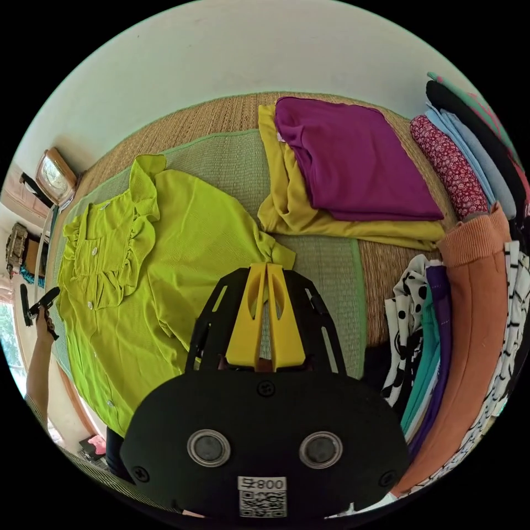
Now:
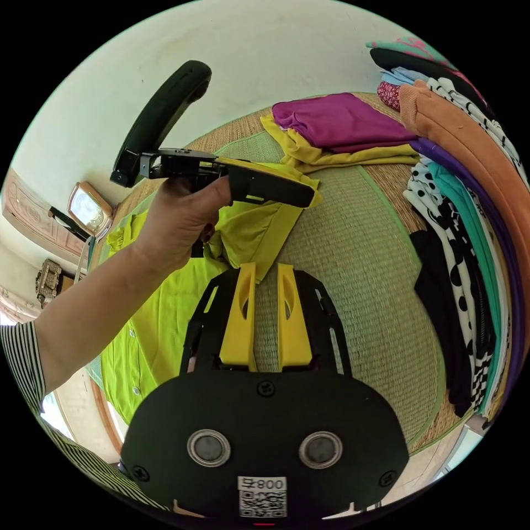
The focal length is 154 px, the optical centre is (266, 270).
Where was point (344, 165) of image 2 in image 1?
[337, 237]
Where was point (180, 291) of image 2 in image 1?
[137, 338]
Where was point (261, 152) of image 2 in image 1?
[242, 167]
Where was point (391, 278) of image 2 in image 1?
hidden
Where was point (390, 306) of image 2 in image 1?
hidden
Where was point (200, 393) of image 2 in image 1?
on the gripper
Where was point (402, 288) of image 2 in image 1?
hidden
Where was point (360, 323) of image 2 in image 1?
hidden
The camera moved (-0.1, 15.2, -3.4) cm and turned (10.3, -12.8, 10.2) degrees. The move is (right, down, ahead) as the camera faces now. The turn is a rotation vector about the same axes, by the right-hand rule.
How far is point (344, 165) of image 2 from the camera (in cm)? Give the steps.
Match in image 1: (337, 237)
Lens distortion: too large to triangulate
Estimated depth ~ 21.7 cm
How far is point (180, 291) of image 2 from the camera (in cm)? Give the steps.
Match in image 1: (137, 338)
Lens distortion: too large to triangulate
Estimated depth ~ 24.3 cm
